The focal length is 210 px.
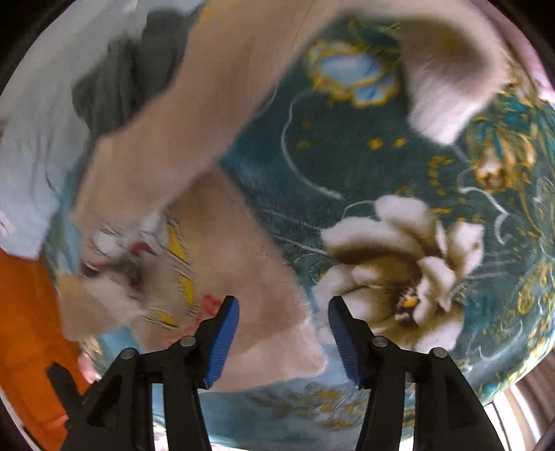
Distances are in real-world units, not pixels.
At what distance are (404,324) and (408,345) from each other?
0.027 m

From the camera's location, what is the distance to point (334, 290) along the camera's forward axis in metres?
0.176

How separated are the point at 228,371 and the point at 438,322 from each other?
23.9 centimetres

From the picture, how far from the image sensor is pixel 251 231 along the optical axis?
173 mm

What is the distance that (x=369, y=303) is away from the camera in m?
0.169

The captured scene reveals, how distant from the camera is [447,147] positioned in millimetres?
123

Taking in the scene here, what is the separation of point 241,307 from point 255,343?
0.043 metres

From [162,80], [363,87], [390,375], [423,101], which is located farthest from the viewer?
[162,80]

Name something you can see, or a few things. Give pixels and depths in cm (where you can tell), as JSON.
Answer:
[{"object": "big white flower", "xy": [398, 250], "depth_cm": 15.4}, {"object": "flowery blanket", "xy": [347, 166], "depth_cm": 15.6}, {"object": "sweater", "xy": [166, 166]}]

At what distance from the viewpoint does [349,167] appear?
0.510 feet

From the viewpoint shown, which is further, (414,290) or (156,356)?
(414,290)

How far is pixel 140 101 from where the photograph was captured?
6.99 inches

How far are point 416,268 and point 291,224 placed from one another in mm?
113

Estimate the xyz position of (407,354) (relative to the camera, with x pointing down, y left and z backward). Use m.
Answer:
(0.043, -0.048, -0.063)

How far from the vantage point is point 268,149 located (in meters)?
0.172

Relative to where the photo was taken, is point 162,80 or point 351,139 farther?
point 162,80

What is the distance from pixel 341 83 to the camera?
0.459 ft

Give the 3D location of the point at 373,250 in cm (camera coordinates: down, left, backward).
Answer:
(0.6, -7.4, -16.1)
